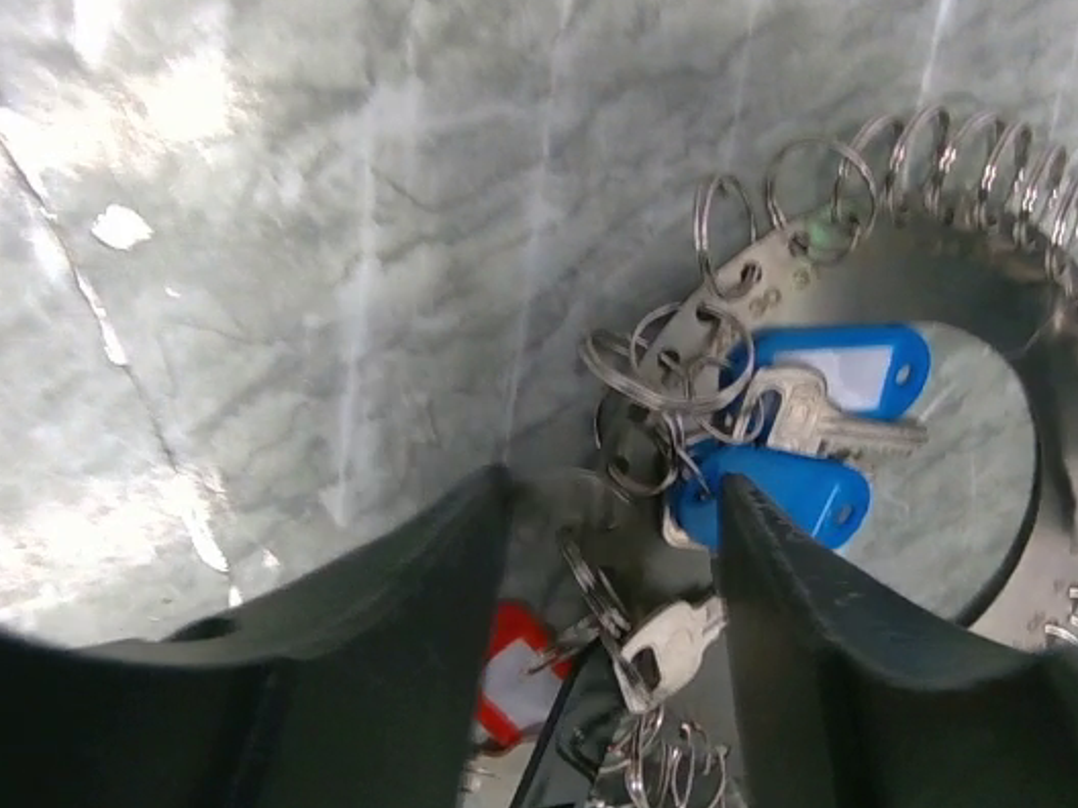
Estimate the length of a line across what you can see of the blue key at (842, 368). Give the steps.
Real size ≈ 1.7 cm
Opposite edges: (842, 327), (842, 409)
Apparent size = 409 - 327 = 82 px
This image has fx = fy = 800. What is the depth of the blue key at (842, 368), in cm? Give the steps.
Depth = focal length · real size / apparent size = 800 · 1.7 / 82 = 16.6 cm
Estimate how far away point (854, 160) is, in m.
0.157
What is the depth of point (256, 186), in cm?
12.7
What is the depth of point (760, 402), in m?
0.157
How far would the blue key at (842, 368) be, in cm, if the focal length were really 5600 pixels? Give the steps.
Depth = focal length · real size / apparent size = 5600 · 1.7 / 82 = 116.1 cm
